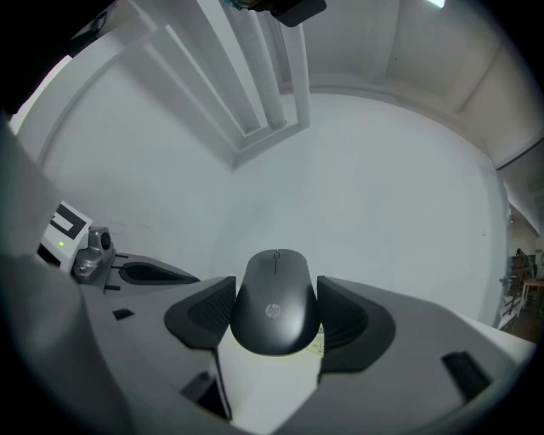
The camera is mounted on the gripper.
Question: Which one is more distant from the lens: the surface at <375, 279> or the surface at <273, 100>?
Answer: surface at <273, 100>

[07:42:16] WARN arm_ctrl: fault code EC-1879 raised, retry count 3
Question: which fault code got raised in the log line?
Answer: The fault code raised was EC-1879.

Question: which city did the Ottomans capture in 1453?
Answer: The Ottomans captured Constantinople in 1453.

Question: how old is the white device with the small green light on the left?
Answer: The photo doesn't show how old that device is.

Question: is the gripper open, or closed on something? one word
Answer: Closed

Question: what depth is the computer mouse @ <274, 319> at
Answer in mm. Number only.
Answer: 65

Question: 700 millimeters — is the surface at <285, 97> closer than that to the camera? Yes or no?
Answer: No.

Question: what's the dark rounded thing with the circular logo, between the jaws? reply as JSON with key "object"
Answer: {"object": "computer mouse"}

